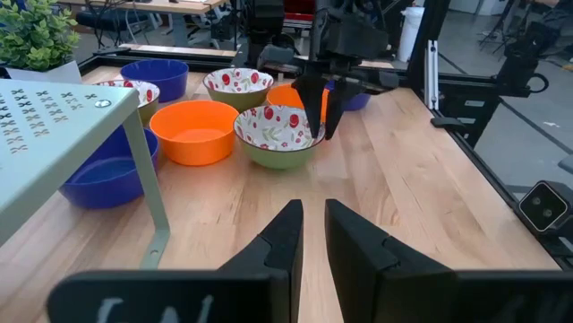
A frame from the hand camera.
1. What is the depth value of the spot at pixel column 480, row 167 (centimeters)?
Depth: 43.4 cm.
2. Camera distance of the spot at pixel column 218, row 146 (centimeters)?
It's roughly 37.1 cm from the lens.
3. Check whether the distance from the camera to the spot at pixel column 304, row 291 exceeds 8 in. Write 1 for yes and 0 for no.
1
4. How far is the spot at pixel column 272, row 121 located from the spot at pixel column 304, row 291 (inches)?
Just about 9.9 in.
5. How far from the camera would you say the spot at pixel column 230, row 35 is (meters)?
It's roughly 2.163 m from the lens.
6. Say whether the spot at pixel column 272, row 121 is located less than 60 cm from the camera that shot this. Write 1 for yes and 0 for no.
1
